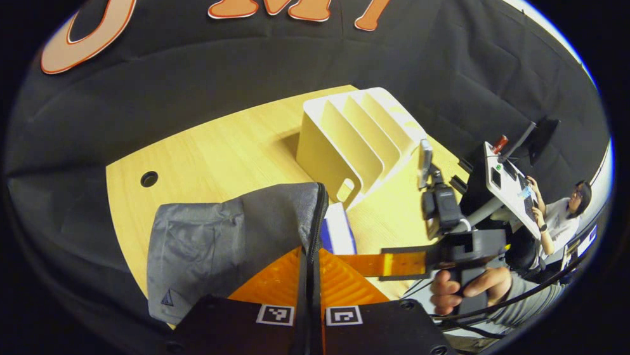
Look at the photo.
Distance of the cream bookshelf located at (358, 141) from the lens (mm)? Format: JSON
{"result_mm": 428}
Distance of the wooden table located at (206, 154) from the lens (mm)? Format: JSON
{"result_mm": 504}
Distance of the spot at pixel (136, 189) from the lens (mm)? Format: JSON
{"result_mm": 379}
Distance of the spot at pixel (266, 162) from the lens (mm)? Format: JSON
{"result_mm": 535}
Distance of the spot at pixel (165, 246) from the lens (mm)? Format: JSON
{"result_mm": 301}
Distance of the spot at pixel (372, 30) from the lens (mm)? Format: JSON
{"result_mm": 566}
